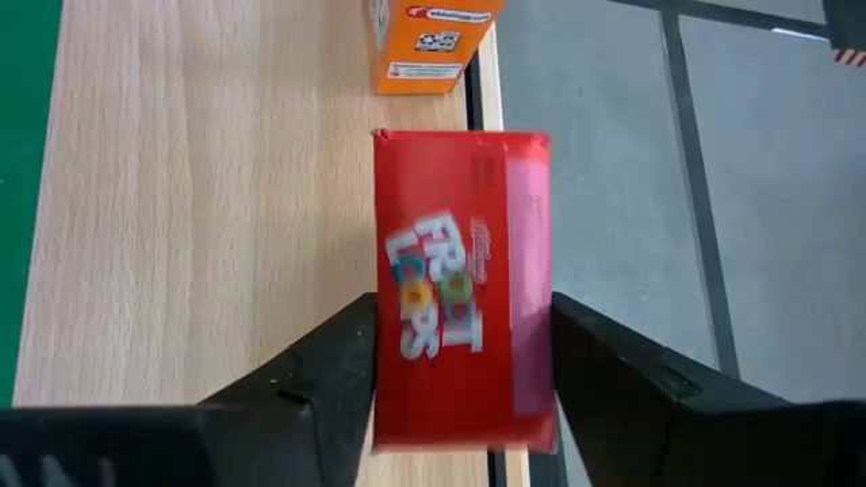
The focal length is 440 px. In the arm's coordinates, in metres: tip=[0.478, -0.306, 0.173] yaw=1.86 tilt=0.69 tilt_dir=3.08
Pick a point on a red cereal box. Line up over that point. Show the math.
Red cereal box: at (463, 291)
Going straight down, the gripper lands at: (472, 315)
Gap right in the picture ≈ -0.008 m
Gap up in the picture ≈ 0.004 m
Picture right, in the arm's axes = (cos(yaw), sin(yaw)) = (cos(1.86), sin(1.86)) = (-0.285, 0.958)
Picture up, in the arm's axes = (-sin(yaw), cos(yaw)) = (-0.958, -0.285)
Move = gap right × picture right + gap up × picture up = -0.008 × (-0.285, 0.958) + 0.004 × (-0.958, -0.285) = (-0.002, -0.009) m
Target = tip + move = (0.478, -0.306) + (-0.002, -0.009) = (0.476, -0.315) m
Distance to move = √((-0.002)² + (-0.009)²) = 0.009 m
Lined up to begin with (within 0.02 m)? 0.009 < 0.02, so yes
